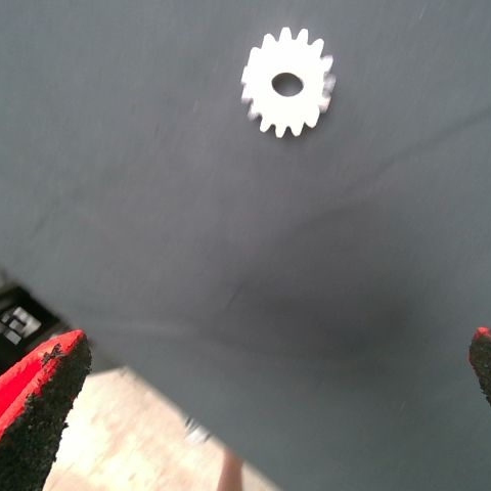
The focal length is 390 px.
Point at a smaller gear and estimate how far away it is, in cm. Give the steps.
Pixel: (284, 55)
Endpoints: (273, 125), (305, 29)
Size in the image = √((305 - 273)² + (125 - 29)²) = 101 px
True size ≈ 4.5 cm
Distance = focal length · true size / size in the image = 390 · 4.5 / 101 = 17.4 cm
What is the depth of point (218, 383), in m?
0.267
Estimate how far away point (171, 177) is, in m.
0.215
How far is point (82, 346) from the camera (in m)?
0.093
